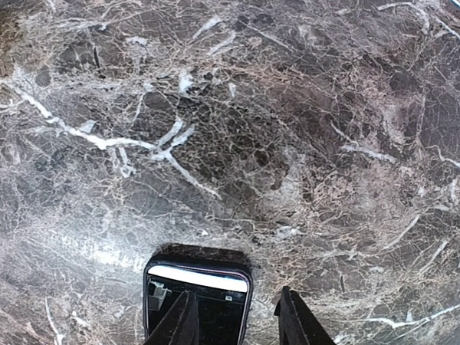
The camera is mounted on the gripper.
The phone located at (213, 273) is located 7.1 centimeters from the end effector's fingertips.
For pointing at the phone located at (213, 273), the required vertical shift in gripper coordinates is down.
